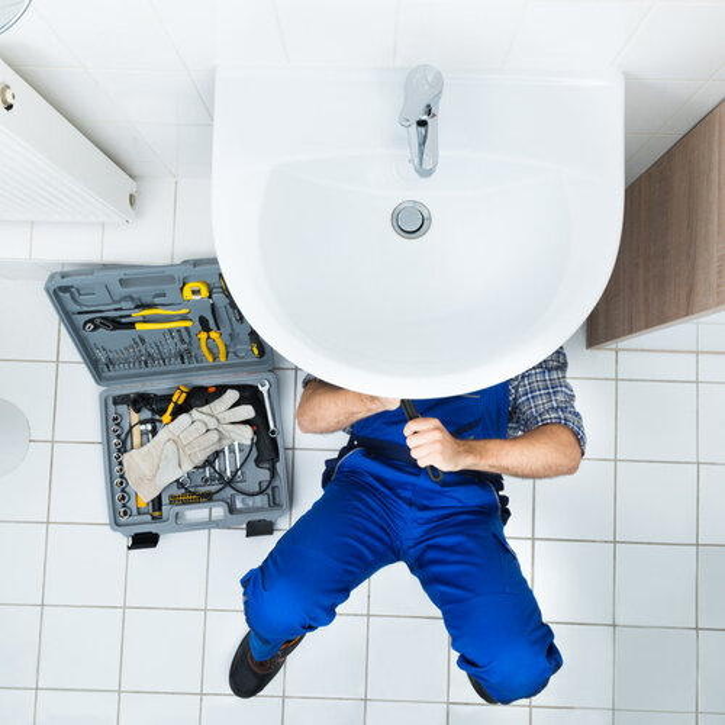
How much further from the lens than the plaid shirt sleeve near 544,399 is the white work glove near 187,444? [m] 0.34
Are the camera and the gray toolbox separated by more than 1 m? Yes.
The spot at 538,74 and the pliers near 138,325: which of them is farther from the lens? pliers near 138,325
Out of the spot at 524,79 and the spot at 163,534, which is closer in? spot at 524,79
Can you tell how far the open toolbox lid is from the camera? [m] 2.15
